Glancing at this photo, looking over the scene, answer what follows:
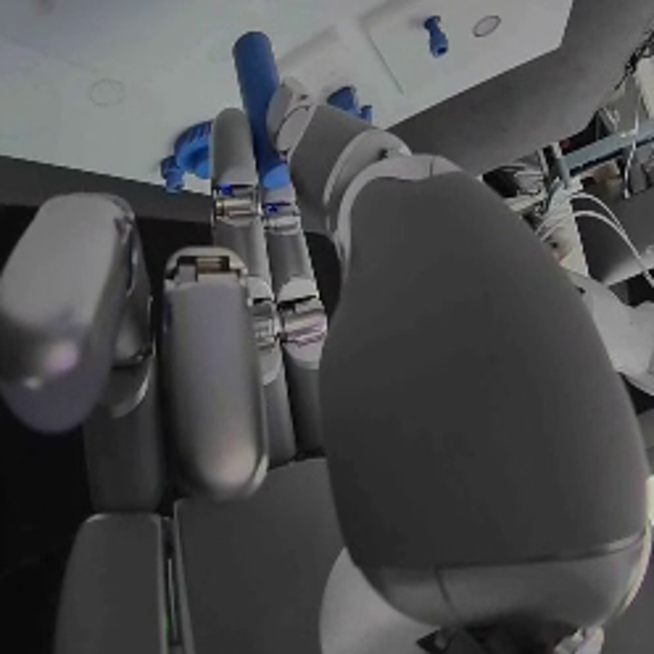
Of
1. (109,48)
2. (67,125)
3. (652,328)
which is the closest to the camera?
(109,48)

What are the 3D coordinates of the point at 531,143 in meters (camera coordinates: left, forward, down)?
(-0.374, 0.539, -0.257)

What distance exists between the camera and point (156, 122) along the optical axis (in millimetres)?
217

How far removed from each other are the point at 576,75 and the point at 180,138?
1.488 ft

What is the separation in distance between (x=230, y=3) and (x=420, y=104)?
0.218 meters

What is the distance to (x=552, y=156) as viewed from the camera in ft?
3.681

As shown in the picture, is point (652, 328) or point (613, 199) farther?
point (613, 199)

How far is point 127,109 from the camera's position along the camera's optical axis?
193 millimetres

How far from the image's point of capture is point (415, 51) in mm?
217

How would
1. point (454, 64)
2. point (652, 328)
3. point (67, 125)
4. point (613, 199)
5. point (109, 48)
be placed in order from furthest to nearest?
point (613, 199) > point (652, 328) > point (454, 64) > point (67, 125) > point (109, 48)

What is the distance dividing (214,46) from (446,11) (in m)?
0.148

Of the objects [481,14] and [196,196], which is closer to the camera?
[481,14]

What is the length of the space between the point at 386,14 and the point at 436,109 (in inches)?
7.25

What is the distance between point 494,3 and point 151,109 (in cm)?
24.2

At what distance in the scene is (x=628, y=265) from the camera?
40.11 inches

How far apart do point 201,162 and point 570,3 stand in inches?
12.73

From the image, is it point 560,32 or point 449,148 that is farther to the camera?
point 449,148

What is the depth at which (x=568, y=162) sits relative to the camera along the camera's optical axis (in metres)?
1.065

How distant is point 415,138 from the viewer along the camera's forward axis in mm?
395

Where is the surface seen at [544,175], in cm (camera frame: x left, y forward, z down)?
(-95.9, 131.1, -50.6)

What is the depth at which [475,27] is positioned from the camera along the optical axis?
0.662ft

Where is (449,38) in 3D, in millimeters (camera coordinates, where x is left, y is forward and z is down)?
(-87, 207, -163)

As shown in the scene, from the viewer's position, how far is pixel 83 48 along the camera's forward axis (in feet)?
0.434
